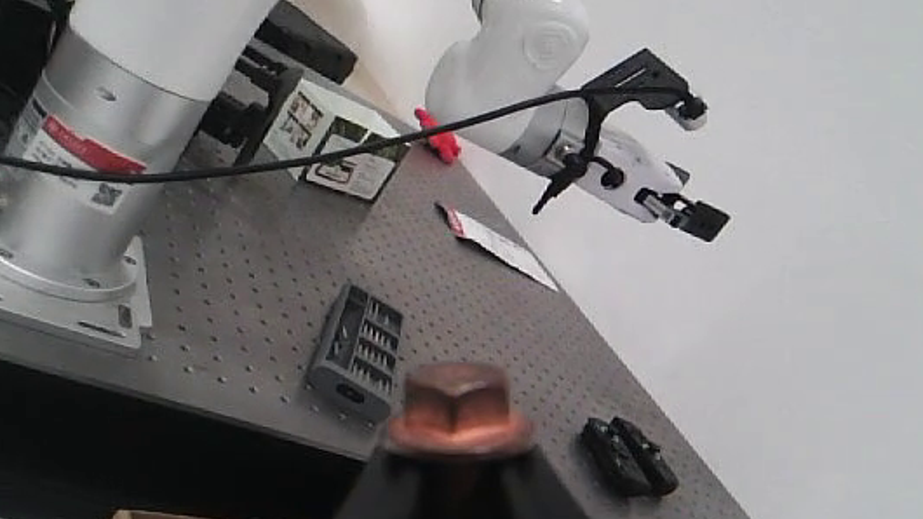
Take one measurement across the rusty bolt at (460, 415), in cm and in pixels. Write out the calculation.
Physical span ≈ 1.2 cm
Opposite edges: (460, 364), (460, 457)
Span in the image = 457 - 364 = 93 px
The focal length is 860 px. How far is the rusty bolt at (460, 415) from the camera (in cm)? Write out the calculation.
Depth = focal length * physical span / span in the image = 860 * 1.2 / 93 = 11.1 cm
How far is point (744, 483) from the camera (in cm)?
100.7
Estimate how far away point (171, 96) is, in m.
0.52
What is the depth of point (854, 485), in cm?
89.9
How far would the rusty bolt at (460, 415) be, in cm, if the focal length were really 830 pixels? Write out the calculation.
Depth = focal length * physical span / span in the image = 830 * 1.2 / 93 = 10.7 cm
